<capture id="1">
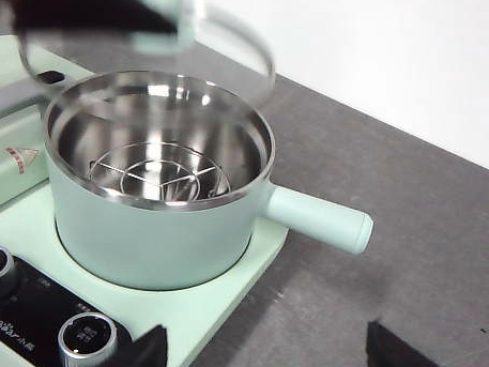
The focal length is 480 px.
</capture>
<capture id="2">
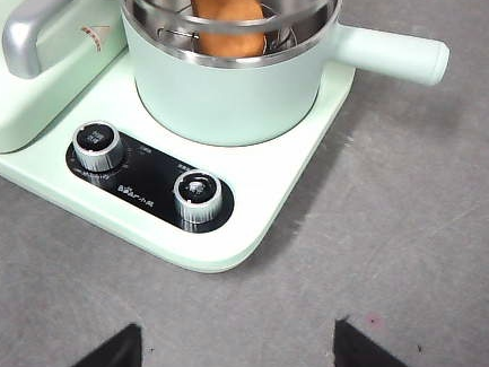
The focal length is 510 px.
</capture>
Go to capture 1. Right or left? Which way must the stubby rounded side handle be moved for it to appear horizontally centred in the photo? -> Left.
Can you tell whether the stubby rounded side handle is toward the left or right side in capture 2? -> Right.
